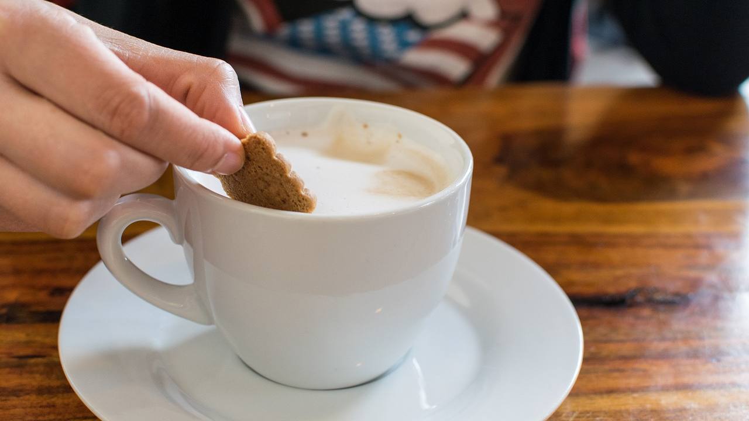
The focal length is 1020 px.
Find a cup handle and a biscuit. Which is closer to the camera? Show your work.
Cup handle: pixel (136, 276), depth ≈ 31.3 cm
Biscuit: pixel (267, 178), depth ≈ 28.4 cm
Comparison: 28.4 < 31.3
Closer to the camera: biscuit
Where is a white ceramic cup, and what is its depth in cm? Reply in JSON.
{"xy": [306, 260], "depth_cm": 28.0}
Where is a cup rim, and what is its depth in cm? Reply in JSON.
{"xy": [365, 216], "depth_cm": 27.7}
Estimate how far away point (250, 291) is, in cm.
29.0
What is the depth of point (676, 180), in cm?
45.7
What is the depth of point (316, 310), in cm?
28.9
